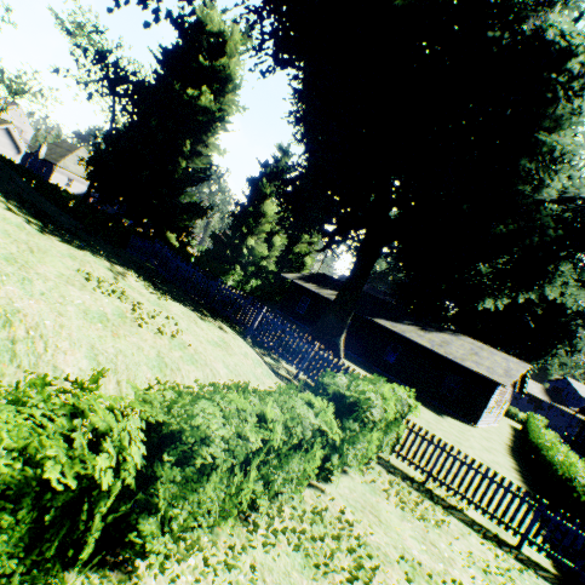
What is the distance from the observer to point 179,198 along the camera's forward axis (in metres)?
41.7

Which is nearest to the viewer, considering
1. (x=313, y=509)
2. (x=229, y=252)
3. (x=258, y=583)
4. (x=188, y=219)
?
(x=258, y=583)

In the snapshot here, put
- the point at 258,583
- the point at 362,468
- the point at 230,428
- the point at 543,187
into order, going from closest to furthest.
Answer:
the point at 230,428 → the point at 258,583 → the point at 362,468 → the point at 543,187

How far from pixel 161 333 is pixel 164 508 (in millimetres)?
4923

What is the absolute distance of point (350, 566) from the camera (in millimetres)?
5952

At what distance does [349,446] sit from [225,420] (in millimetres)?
4569

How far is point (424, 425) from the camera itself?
19.7 metres

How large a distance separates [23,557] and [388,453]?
30.5ft

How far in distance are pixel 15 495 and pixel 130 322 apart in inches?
223

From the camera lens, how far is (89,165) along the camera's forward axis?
35049 mm

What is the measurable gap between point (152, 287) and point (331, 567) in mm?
9122

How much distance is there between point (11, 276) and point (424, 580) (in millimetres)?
8654

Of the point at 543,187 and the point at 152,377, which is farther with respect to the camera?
the point at 543,187

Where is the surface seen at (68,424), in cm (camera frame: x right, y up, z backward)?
(-189, -111, -313)

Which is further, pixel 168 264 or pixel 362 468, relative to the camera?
pixel 168 264

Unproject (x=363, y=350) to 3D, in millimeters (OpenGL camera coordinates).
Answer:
(5989, -5015, -33491)

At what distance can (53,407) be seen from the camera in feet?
10.4

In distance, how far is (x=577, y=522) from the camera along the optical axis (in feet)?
32.5

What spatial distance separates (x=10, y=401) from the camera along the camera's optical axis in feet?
10.3

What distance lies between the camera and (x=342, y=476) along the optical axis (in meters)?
9.04

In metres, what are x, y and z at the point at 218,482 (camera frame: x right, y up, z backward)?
(-0.92, -2.35, -4.68)

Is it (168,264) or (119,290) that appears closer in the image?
(119,290)

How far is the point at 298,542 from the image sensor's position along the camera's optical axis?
594 cm
